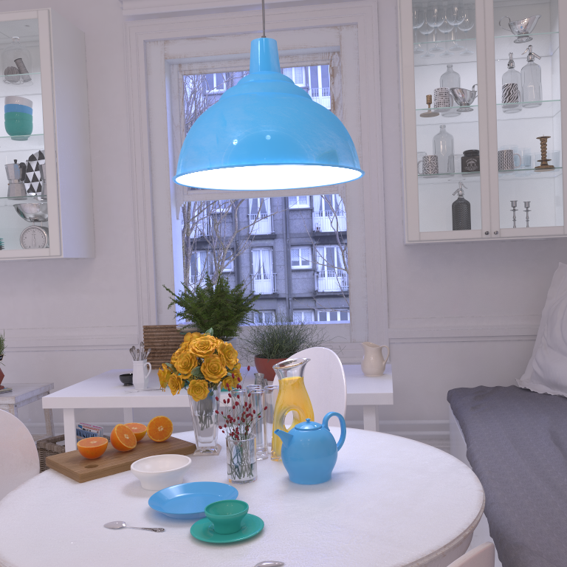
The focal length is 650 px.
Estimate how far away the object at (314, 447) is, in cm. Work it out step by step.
Edges: (281, 455), (345, 437)
Physical span: about 16.5 cm
Apparent span = sqrt((345 - 281)^2 + (455 - 437)^2) = 66 px
Distance from the camera = focal length * physical span / apparent span = 650 * 16.5 / 66 = 162.5 cm
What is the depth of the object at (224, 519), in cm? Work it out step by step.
Edges: (205, 512), (247, 512)
Physical span: about 8.5 cm
Apparent span = 247 - 205 = 42 px
Distance from the camera = focal length * physical span / apparent span = 650 * 8.5 / 42 = 131.5 cm
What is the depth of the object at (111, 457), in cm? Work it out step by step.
Edges: (57, 471), (189, 442)
Physical span: about 38.0 cm
Apparent span = sqrt((189 - 57)^2 + (471 - 442)^2) = 135 px
Distance from the camera = focal length * physical span / apparent span = 650 * 38.0 / 135 = 183.0 cm
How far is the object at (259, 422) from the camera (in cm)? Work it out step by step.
Edges: (259, 384), (259, 460)
Physical span: about 21.1 cm
Apparent span = 460 - 384 = 76 px
Distance from the camera = focal length * physical span / apparent span = 650 * 21.1 / 76 = 180.5 cm
